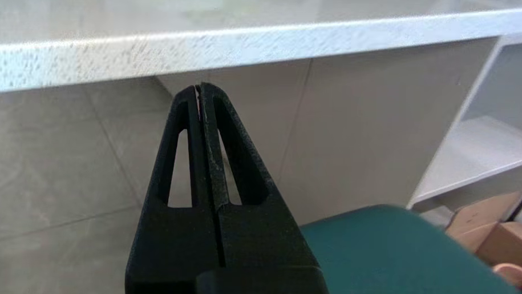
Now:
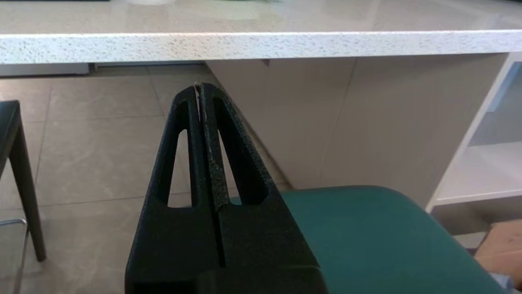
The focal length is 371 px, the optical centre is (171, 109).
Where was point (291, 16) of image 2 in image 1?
[274, 3]
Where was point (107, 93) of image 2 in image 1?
[31, 98]
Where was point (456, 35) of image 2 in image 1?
[458, 18]
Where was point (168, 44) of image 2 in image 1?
[121, 53]
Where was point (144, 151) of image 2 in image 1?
[81, 163]
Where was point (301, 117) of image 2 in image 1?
[253, 112]
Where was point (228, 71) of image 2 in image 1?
hidden
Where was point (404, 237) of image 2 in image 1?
[438, 276]
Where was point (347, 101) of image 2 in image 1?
[307, 94]
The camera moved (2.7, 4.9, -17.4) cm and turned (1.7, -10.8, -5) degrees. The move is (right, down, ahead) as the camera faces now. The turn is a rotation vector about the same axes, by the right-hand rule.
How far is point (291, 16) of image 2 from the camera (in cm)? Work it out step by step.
Same point in image 1: (274, 3)
Lens distortion: small
Corrected for the turn = (274, 3) rotated by (-1.7, 10.8, 5) degrees = (363, 20)
Shift in x = 363 - 291 = 72 px
Pixels from centre = 363 - 171 = 192 px
Depth = (focal length * move right - pixels from centre * move ahead) / shift = (371 * 2.7 - 192 * (-17.4)) / 72 = (1001.7 - (-3340.8)) / 72 = 4342.5 / 72 = 60.3 cm
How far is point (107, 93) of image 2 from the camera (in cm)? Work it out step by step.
Same point in image 1: (31, 98)
Lens distortion: small
Corrected for the turn = (31, 98) rotated by (-1.7, 10.8, 5) degrees = (107, 101)
Shift in y = 101 - 93 = 8 px, too small to triangulate
Depth by eye ~ 215.3 cm
